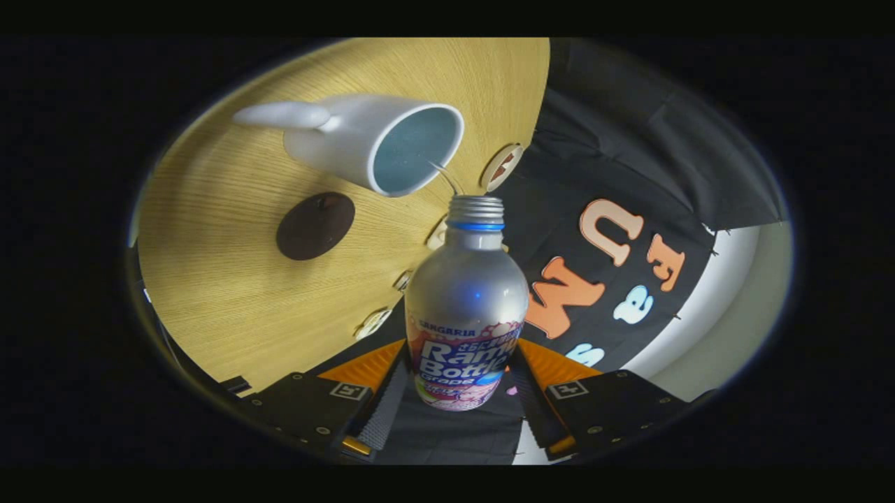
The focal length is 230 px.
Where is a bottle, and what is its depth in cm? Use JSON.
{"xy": [467, 288], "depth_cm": 9.7}
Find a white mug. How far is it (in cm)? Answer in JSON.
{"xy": [368, 137], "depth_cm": 8.8}
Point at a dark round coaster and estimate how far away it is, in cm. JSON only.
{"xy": [315, 224], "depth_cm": 20.0}
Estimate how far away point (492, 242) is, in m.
0.107
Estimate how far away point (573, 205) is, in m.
0.772
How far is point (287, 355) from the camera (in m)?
0.249
